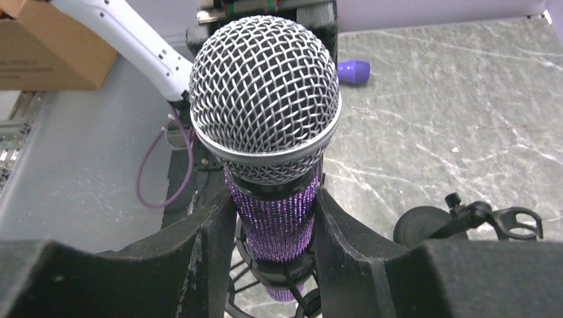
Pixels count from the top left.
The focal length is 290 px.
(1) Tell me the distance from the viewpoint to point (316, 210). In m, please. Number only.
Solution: 0.132
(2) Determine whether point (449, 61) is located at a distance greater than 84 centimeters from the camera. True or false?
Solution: false
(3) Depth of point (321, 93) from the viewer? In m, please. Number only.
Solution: 0.085
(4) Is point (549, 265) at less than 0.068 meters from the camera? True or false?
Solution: true
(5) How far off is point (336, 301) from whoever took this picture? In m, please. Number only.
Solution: 0.082
